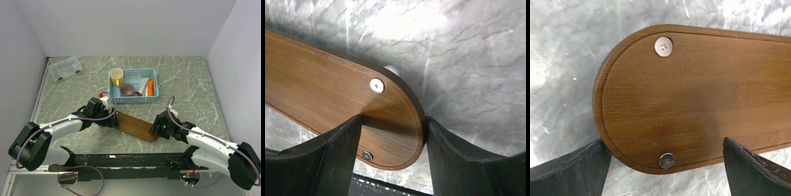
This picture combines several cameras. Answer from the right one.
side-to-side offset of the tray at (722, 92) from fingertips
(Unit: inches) 1.6 to the right
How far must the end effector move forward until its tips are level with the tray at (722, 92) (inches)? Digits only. 1.2
